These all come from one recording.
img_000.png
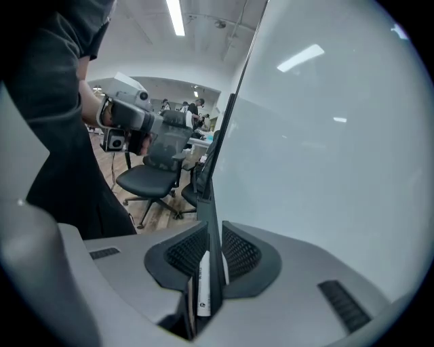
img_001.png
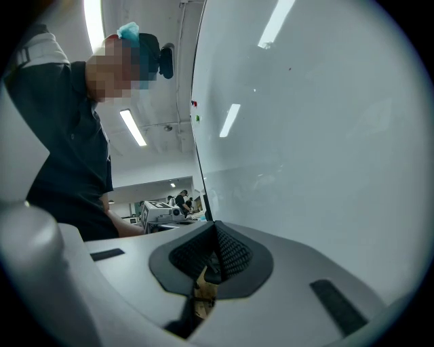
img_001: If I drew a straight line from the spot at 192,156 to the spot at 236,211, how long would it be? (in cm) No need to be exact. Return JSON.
{"answer_cm": 362}
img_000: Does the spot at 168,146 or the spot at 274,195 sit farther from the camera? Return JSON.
{"answer": "spot at 168,146"}
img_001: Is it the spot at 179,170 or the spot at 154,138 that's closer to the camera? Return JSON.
{"answer": "spot at 154,138"}
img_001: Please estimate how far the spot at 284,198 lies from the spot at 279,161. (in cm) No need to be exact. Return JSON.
{"answer_cm": 4}
